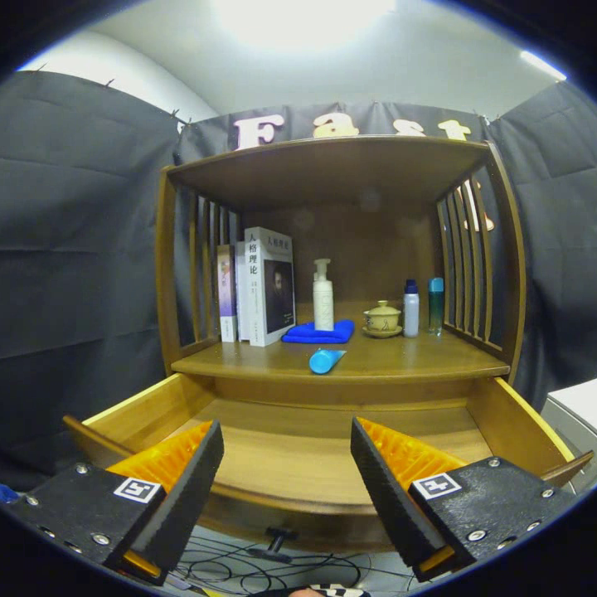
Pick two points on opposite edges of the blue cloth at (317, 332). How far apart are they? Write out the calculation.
Actual span ≈ 14.4 cm
Endpoints: (284, 334), (352, 330)
Span in the image = √((352 - 284)² + (334 - 330)²) = 68 px
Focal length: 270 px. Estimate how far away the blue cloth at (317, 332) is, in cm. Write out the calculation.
Depth = focal length · actual span / span in the image = 270 · 14.4 / 68 = 57.2 cm
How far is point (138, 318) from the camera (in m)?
0.934
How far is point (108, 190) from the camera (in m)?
0.810
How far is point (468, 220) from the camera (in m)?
0.403
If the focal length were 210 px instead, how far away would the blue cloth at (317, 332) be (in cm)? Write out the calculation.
Depth = focal length · actual span / span in the image = 210 · 14.4 / 68 = 44.5 cm
